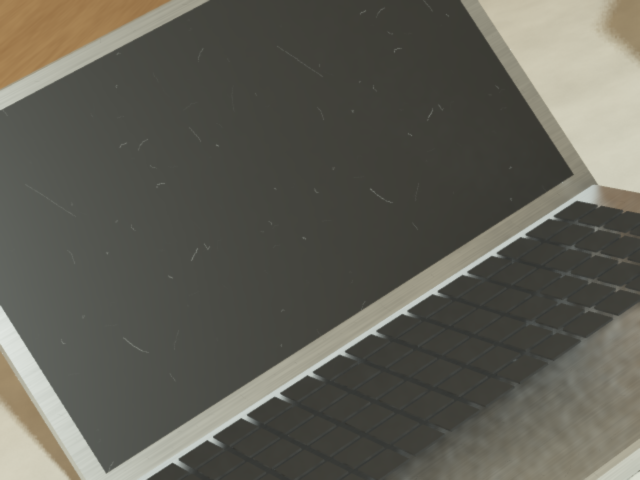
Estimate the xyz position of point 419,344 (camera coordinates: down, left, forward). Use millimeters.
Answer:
(47, -45, 780)

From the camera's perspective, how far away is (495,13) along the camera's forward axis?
4.070 feet

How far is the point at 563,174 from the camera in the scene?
0.869 m

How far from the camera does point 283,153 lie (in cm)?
82.4

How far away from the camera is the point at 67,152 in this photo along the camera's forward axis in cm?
79.2

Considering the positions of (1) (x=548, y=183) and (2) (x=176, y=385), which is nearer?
(2) (x=176, y=385)

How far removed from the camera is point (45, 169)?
2.580ft

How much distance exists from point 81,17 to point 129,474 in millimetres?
650

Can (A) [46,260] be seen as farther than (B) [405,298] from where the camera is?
No

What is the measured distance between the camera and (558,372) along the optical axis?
2.340 ft

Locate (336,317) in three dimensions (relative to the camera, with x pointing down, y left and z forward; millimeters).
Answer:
(37, -8, 812)

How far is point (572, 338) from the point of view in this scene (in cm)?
73.3

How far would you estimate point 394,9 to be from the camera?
86.3 cm

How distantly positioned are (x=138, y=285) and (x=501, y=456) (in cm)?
20.3

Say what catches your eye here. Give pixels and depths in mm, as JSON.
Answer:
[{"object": "laptop", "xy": [314, 253], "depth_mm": 816}]

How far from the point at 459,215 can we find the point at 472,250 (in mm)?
18

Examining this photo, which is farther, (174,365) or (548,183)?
(548,183)

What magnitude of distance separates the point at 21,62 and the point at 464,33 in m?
0.483
